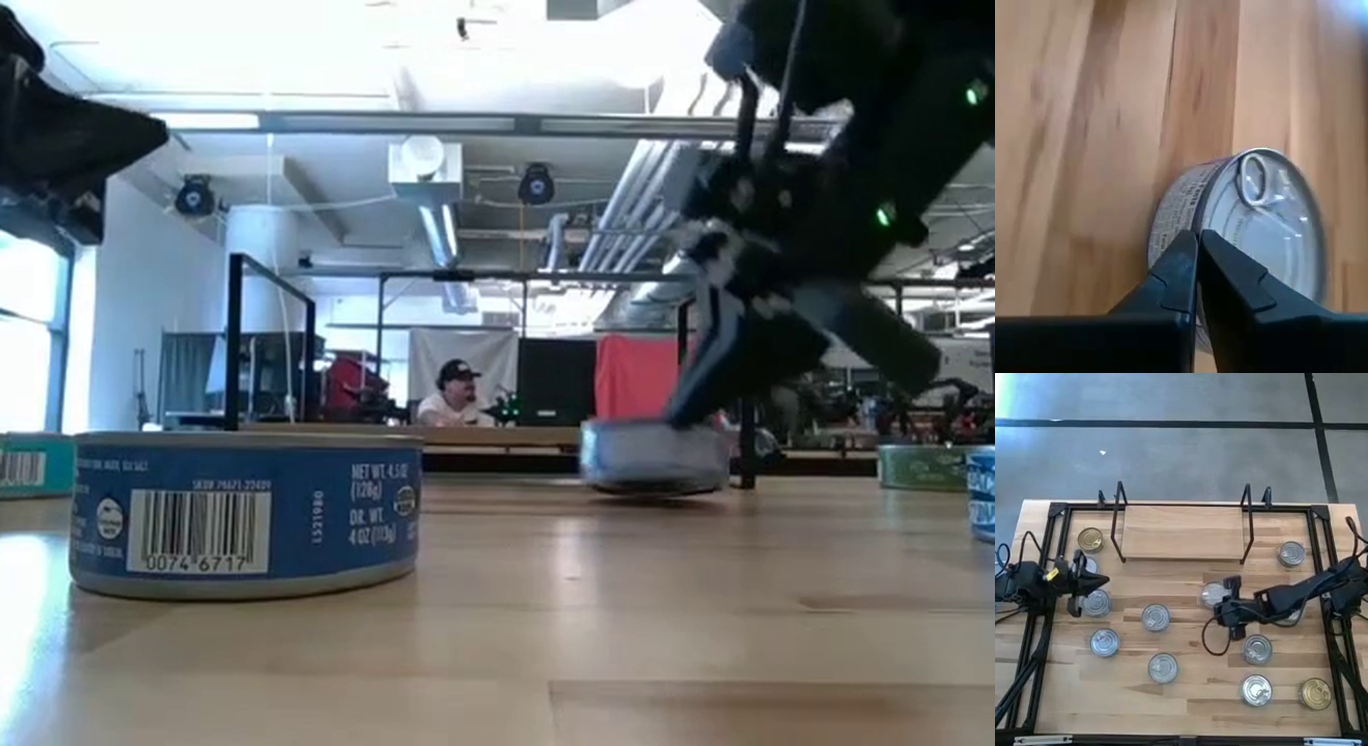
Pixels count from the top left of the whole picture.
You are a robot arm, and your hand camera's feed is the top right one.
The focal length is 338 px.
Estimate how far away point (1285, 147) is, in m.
0.21
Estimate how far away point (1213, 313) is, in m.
0.08
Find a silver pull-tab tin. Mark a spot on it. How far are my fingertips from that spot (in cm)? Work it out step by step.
Where the fingertips would meet: pixel (1201, 244), depth ≈ 10.9 cm
Silver pull-tab tin: pixel (1261, 224), depth ≈ 13.9 cm
Ahead = object depth − fingertip depth = 13.9 − 10.9 = 3.0 cm
Right of the fingertips ≈ 2.8 cm
Down from the fingertips ≈ -0.3 cm
Total distance = √(ahead² + right² + down²) = √(3.0² + 2.8² + (-0.3)²) = 4.1 cm
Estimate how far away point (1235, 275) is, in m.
0.07
